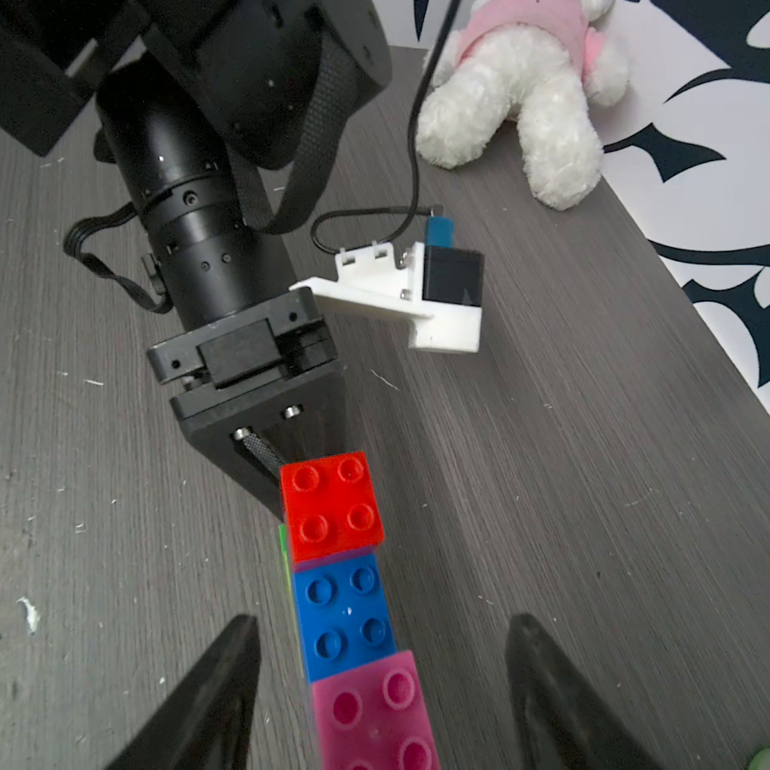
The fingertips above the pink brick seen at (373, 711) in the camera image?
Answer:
Yes.
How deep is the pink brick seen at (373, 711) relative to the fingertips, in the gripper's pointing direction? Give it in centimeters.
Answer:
About 1.1 cm.
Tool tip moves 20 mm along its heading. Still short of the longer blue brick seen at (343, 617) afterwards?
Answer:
Yes
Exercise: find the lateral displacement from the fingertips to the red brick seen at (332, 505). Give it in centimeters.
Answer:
For the red brick seen at (332, 505): 2.4 cm left.
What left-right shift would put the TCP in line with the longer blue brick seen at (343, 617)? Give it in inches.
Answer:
Around 0.8 in left.
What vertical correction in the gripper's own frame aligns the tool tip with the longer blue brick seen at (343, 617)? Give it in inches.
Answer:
For the arm to point straight at the longer blue brick seen at (343, 617), its up/down shift in the tool frame is 1.7 in down.
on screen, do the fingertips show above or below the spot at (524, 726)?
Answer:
In the picture, the fingertips are above the spot at (524, 726).
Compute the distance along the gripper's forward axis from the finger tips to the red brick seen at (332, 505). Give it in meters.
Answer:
0.053 m.
